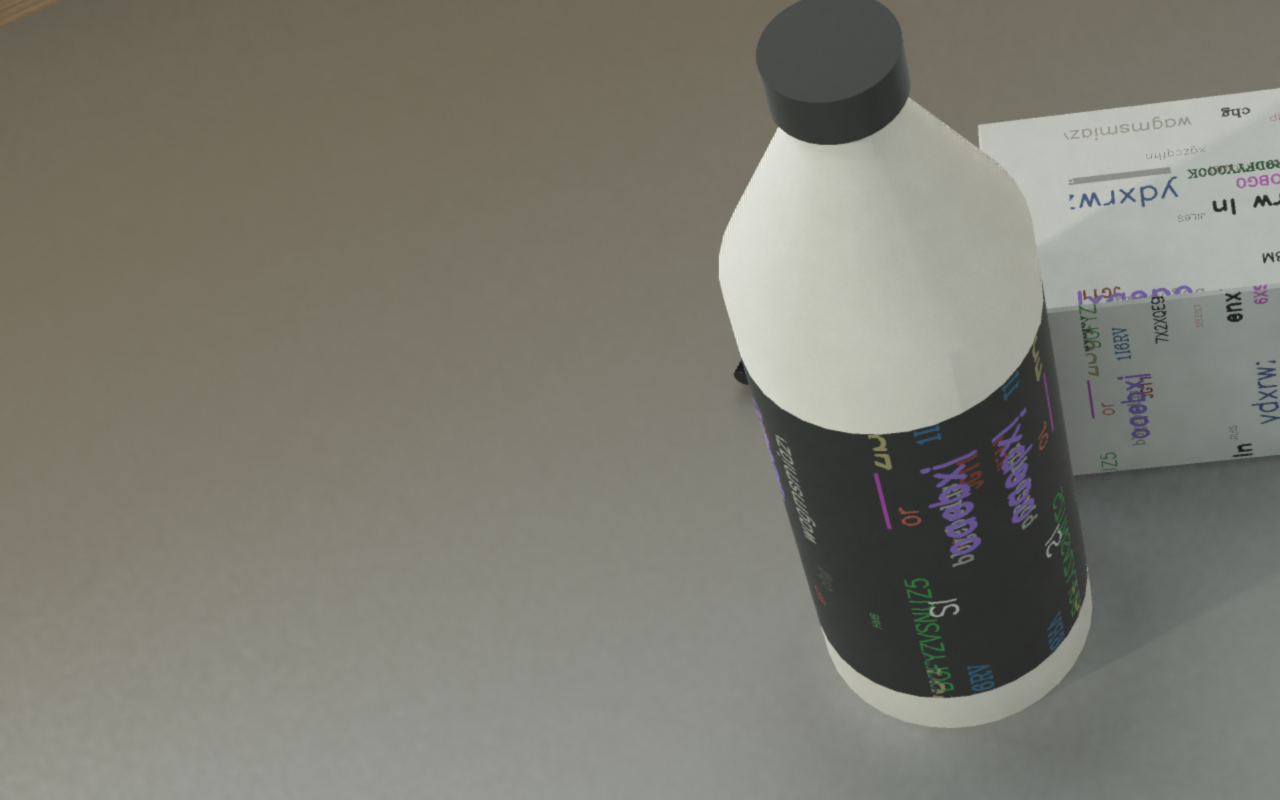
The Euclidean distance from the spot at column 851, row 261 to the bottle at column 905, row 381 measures 3 cm.
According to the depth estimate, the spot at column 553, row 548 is 81 cm from the camera.
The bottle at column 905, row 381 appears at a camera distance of 64 cm.
